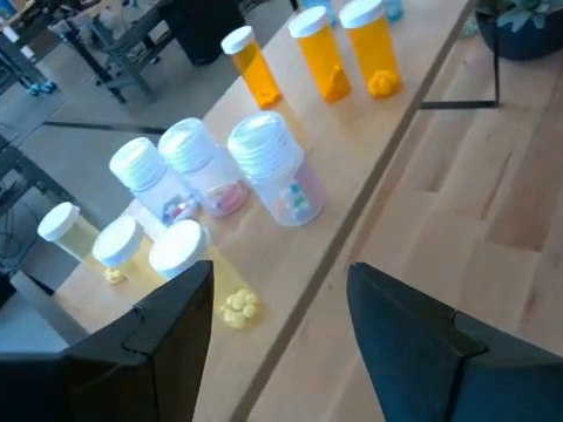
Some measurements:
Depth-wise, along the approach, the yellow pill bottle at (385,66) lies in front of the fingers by seventeen centimetres.
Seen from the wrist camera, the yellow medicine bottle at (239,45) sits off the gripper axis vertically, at eight centimetres up.
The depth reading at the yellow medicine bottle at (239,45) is twenty-nine centimetres.
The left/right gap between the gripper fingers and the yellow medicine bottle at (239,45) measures two centimetres left.
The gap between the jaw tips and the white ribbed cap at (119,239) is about eleven centimetres.
